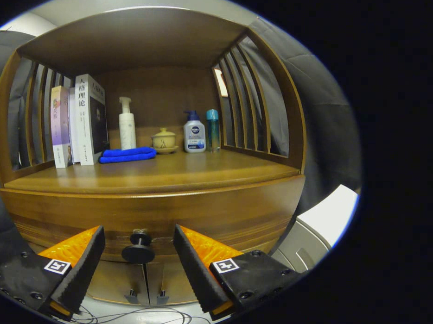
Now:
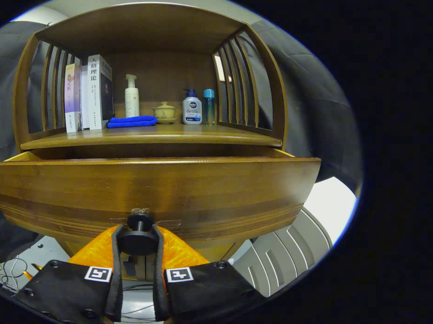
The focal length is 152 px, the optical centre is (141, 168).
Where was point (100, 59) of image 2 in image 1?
[89, 80]
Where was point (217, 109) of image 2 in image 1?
[221, 132]
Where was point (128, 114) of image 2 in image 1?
[123, 145]
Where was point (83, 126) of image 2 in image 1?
[74, 160]
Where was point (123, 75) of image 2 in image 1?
[116, 98]
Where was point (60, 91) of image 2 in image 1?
[47, 118]
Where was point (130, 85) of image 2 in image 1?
[125, 110]
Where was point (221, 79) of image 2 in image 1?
[224, 95]
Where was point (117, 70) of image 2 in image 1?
[110, 91]
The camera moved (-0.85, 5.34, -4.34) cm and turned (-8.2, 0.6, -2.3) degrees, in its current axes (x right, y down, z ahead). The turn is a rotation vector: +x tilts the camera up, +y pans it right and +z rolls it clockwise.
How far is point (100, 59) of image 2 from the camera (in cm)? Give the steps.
Same point in image 1: (89, 80)
Lens distortion: too large to triangulate
Depth by eye ≈ 30.9 cm
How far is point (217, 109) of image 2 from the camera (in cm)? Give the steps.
Same point in image 1: (221, 132)
Lens distortion: too large to triangulate
Depth by eye ≈ 48.1 cm
